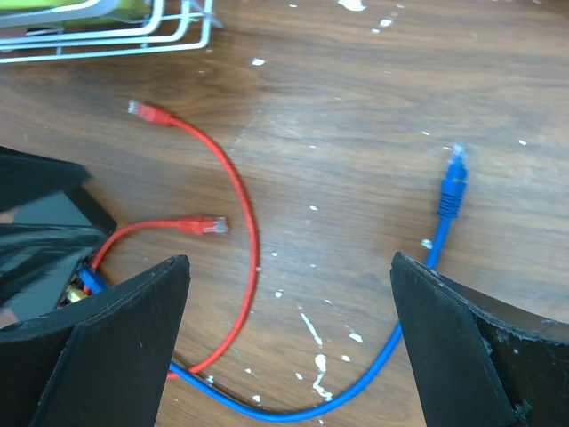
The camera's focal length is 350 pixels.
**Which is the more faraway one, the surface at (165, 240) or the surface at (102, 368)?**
The surface at (165, 240).

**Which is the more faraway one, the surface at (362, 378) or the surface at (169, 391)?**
The surface at (169, 391).

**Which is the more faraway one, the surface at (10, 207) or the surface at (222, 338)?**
The surface at (222, 338).

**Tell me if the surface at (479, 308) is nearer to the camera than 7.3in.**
Yes.

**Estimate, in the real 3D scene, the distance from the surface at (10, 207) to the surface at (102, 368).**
~8.7in.

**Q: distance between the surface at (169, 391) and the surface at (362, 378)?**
~7.4in.

